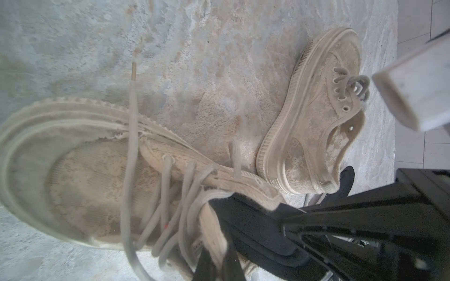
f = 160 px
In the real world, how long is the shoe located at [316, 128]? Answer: Approx. 22.4 cm
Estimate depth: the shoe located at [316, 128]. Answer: Approx. 20.1 cm
